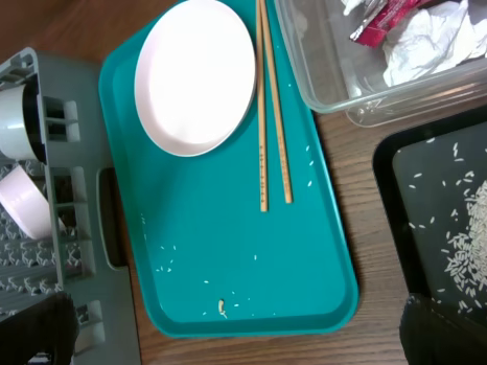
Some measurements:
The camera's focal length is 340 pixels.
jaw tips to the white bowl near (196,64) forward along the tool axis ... 37.3 cm.
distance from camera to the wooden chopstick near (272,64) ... 37.0 cm.
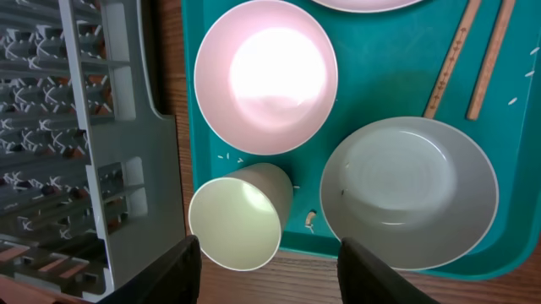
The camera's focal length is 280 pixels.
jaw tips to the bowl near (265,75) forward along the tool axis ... 19.0 cm.
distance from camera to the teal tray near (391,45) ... 22.4 cm.
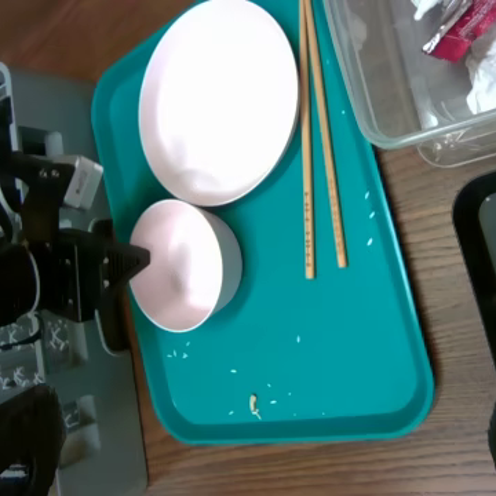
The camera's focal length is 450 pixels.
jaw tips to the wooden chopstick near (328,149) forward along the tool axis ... 29.7 cm.
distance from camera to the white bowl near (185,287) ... 45.4 cm.
